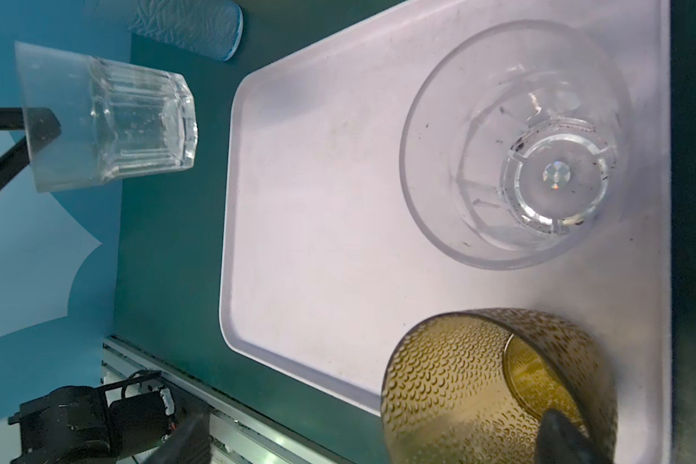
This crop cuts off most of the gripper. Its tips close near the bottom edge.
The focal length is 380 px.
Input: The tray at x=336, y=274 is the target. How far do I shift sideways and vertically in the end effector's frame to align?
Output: left 20 millimetres, down 92 millimetres
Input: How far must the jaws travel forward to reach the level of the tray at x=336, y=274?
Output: approximately 198 millimetres
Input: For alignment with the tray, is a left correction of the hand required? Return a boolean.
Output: true
